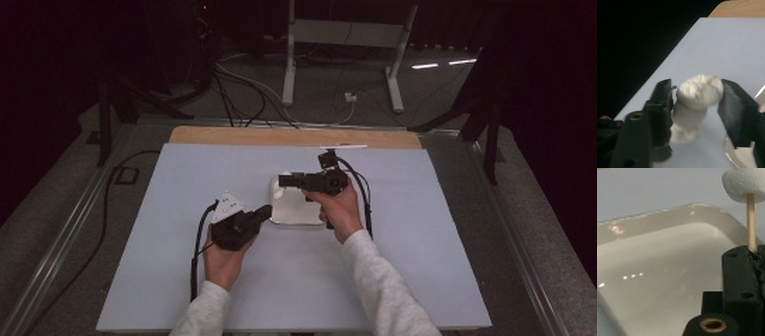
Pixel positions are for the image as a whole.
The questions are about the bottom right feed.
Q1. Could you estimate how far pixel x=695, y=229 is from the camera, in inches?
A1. Its depth is about 12.5 inches.

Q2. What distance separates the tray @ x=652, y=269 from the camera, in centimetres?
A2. 26.7 centimetres, roughly.

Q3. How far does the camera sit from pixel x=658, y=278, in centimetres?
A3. It's roughly 26.0 centimetres from the lens.

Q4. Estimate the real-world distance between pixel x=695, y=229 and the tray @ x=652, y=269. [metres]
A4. My estimate is 0.072 metres.

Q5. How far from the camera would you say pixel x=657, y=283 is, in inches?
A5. Approximately 10.1 inches.

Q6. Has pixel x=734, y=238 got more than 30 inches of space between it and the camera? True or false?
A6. False

